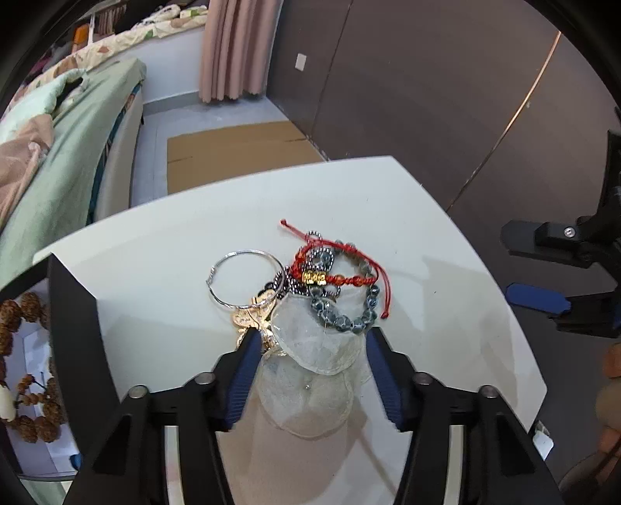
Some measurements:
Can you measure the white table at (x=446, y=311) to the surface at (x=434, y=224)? 99 mm
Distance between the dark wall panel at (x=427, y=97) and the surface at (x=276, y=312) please 695 mm
